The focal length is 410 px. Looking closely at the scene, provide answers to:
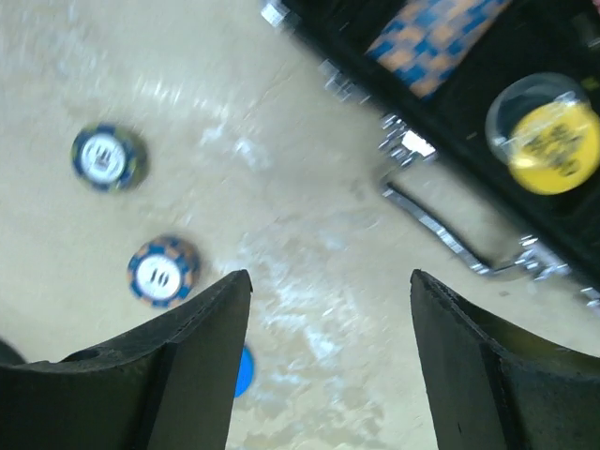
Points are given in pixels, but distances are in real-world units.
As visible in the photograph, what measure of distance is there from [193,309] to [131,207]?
0.608 feet

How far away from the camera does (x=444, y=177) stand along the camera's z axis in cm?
23.6

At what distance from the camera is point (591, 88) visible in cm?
21.0

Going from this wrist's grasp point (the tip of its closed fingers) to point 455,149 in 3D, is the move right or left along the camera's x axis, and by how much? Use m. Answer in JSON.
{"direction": "right", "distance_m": 0.066}

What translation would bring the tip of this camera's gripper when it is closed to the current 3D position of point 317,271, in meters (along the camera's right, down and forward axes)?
(0.001, 0.001, 0.112)

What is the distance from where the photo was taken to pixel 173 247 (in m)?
0.252

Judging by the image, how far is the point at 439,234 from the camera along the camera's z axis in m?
0.235

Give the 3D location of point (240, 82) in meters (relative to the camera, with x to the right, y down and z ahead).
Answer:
(-0.034, -0.083, 0.243)

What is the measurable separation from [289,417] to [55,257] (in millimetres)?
191

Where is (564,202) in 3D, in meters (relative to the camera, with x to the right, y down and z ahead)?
(0.148, -0.012, 0.215)

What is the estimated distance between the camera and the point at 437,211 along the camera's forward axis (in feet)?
0.788

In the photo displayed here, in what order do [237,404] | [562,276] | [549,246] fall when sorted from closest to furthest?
[549,246]
[562,276]
[237,404]

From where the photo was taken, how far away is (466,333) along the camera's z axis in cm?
8.8

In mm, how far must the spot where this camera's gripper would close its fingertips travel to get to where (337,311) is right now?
120

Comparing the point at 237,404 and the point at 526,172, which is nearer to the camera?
the point at 526,172

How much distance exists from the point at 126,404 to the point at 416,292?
0.101 metres

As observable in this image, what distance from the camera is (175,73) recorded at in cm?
24.7

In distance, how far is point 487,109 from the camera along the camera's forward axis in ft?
0.718

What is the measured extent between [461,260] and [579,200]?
0.073 metres

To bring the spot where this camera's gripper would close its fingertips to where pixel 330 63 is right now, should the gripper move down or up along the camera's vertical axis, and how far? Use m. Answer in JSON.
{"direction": "up", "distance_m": 0.107}

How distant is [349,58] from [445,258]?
13.1 centimetres

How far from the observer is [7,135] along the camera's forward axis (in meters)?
0.268

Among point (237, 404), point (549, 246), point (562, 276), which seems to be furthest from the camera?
point (237, 404)

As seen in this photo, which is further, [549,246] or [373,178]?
[373,178]

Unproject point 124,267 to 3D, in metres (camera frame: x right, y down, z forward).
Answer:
(-0.115, 0.028, 0.276)

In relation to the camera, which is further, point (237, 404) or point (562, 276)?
point (237, 404)

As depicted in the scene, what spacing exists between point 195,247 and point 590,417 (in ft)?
0.792
